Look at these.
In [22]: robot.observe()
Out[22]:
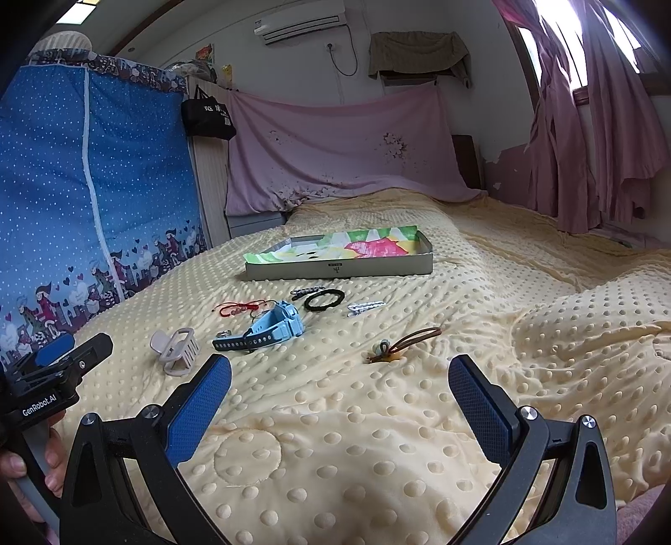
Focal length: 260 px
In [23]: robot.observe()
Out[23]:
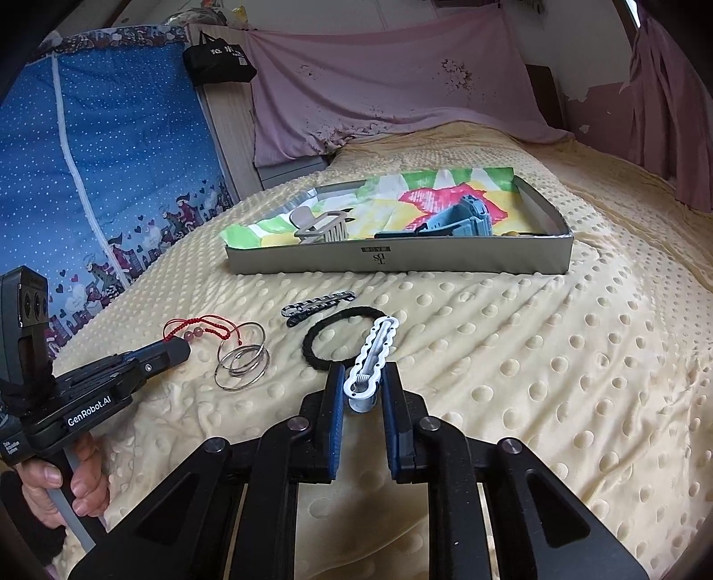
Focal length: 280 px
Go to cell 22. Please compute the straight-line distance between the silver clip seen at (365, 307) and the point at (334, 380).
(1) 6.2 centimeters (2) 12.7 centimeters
2
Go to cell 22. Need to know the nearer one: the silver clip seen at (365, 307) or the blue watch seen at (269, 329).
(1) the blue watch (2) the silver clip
1
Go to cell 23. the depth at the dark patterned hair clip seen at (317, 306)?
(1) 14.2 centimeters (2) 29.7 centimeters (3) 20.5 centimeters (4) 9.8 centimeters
3
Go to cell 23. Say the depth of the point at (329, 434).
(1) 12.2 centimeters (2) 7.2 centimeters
2
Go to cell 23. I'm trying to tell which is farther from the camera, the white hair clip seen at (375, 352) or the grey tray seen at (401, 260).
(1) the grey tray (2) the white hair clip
1
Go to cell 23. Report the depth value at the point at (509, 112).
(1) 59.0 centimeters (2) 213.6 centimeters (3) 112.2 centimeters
3
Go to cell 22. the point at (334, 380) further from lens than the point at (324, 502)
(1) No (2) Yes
2
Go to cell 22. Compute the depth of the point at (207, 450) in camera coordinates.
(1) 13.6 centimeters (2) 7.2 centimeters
1
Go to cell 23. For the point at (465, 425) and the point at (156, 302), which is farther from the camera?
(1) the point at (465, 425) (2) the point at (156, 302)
2
